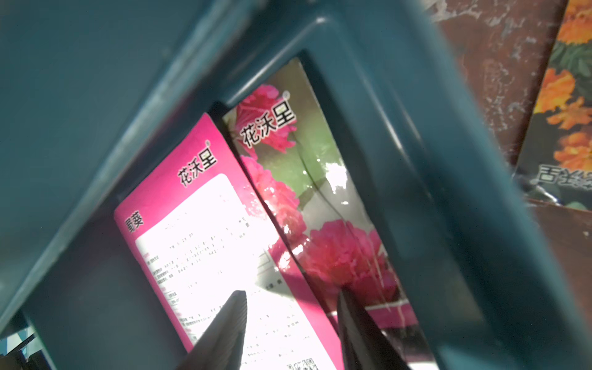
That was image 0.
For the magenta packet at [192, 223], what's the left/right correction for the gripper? 5.5 centimeters to the left
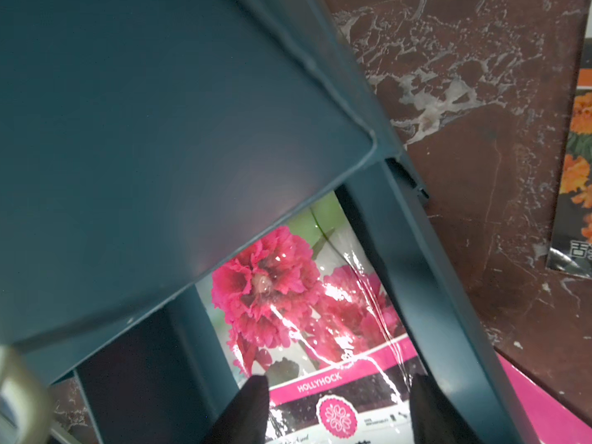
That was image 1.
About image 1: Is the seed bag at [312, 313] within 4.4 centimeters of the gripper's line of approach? Yes
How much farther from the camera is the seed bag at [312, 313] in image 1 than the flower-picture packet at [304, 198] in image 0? 5.5 centimeters
